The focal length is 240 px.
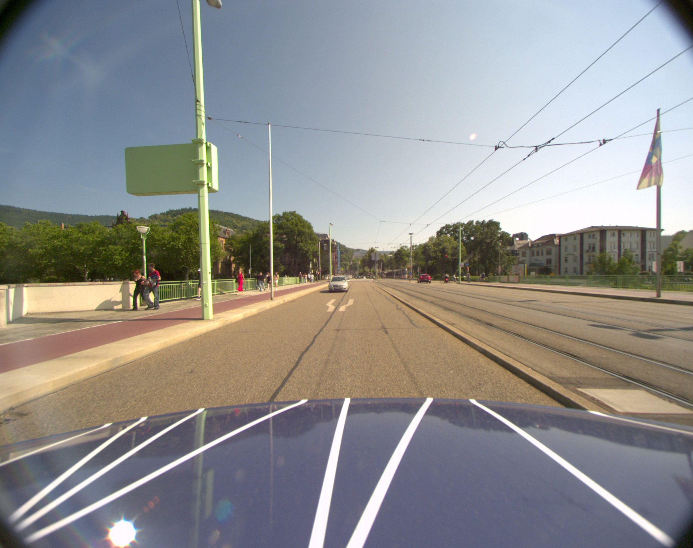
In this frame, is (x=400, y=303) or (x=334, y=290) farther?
(x=334, y=290)

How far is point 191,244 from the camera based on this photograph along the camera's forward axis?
4660 cm

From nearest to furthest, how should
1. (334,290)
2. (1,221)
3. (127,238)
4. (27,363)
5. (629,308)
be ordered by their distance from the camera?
(27,363) → (629,308) → (334,290) → (127,238) → (1,221)

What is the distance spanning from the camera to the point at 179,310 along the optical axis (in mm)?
10534

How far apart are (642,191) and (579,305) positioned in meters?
7.48

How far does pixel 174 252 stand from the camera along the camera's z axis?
4918 cm

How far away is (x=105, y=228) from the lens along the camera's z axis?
5164cm

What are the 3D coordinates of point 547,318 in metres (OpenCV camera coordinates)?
(6.73, 1.39, 8.18)

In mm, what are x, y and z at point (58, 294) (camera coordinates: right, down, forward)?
(-10364, 623, 8717)

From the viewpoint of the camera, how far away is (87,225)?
48.7 metres

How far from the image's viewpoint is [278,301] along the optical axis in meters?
14.1

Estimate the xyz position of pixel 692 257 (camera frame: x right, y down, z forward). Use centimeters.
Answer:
(11110, -610, 7836)

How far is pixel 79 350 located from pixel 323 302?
10.5 meters

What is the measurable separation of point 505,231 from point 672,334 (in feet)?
285

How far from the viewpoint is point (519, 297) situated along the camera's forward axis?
16.0 meters

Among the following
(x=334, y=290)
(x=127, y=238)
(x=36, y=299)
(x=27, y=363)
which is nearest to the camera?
(x=27, y=363)

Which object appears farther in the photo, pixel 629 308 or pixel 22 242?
pixel 22 242

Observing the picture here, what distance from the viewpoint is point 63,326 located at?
728 cm

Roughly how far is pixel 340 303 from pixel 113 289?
9872 mm

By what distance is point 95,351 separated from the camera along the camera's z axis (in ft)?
16.4

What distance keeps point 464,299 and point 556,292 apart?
1064cm

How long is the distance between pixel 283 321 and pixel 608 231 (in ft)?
374

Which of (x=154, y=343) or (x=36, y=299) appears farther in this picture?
(x=36, y=299)
